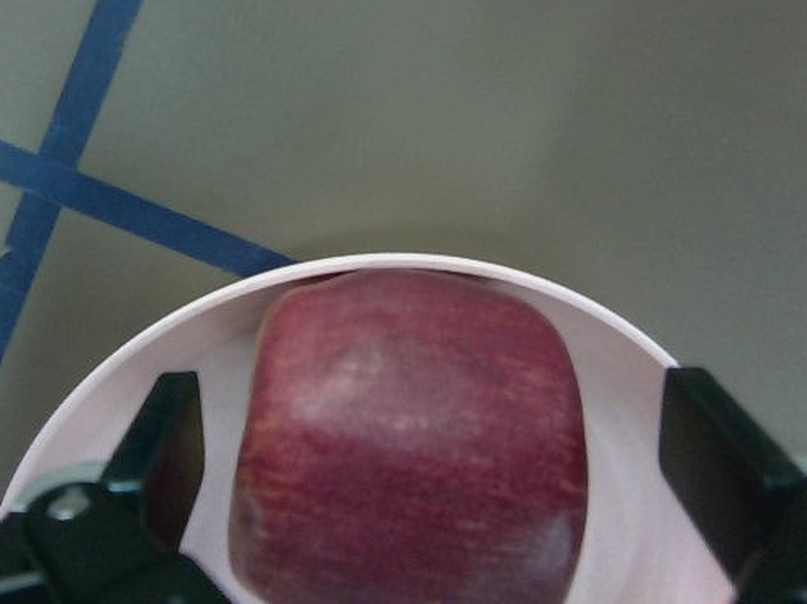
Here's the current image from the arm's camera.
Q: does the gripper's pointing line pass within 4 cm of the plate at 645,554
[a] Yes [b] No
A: b
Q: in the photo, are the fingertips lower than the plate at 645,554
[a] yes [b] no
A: b
